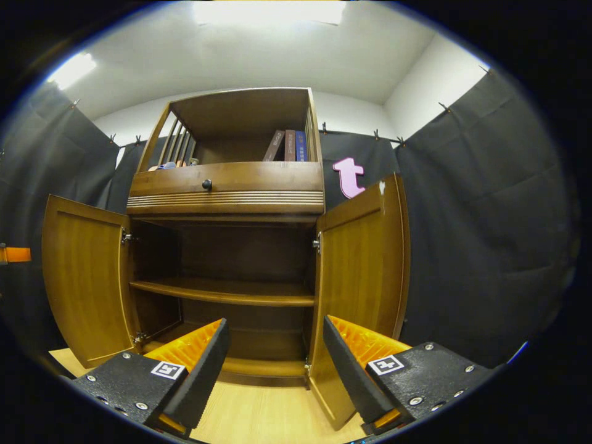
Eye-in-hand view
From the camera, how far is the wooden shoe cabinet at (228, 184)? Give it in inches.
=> 19.7
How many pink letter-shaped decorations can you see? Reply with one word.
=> One
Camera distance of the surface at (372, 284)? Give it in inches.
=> 9.4
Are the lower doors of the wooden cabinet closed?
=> No, both of the lower doors are standing open.
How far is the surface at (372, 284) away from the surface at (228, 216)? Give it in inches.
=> 15.3
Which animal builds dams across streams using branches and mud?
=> Beavers build dams across streams using branches and mud.
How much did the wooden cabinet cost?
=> I can't tell what the cabinet cost just by looking at it.
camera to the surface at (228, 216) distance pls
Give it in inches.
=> 19.2
